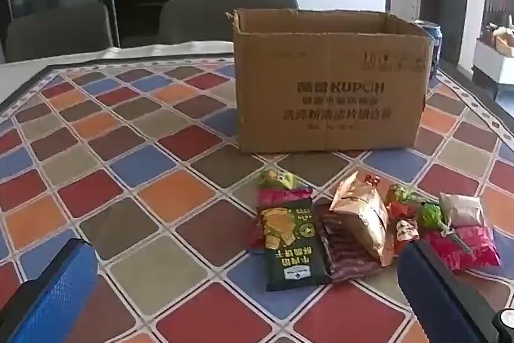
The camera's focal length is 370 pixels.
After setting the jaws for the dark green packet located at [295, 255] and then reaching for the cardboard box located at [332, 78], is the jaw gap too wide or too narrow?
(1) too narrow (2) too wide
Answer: 1
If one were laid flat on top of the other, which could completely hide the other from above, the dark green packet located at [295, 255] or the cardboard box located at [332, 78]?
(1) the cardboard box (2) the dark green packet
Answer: 1
